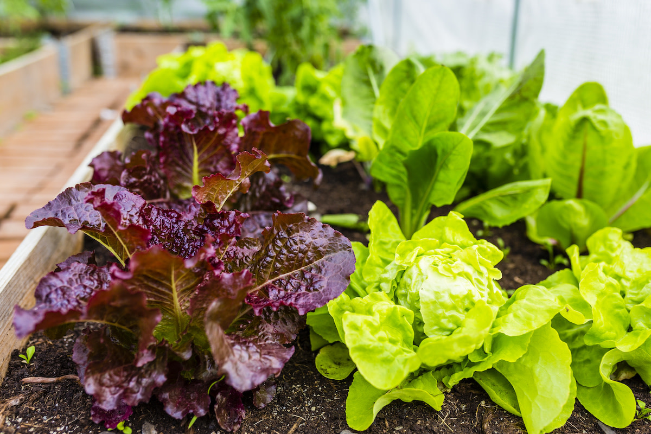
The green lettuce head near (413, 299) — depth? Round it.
The z-distance from the camera to the green lettuce head near (413, 299) is 47cm.

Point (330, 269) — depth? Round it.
The z-distance from the camera to point (330, 269) is 47cm.

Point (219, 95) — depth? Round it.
The z-distance from the camera to point (219, 95) is 69cm.

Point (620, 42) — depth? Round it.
The z-distance from the camera to point (620, 42) is 70cm.

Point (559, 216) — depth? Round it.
The z-distance from the camera to point (559, 216) is 64cm.

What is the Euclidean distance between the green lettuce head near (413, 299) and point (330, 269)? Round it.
The distance of the green lettuce head near (413, 299) from point (330, 269) is about 7cm.

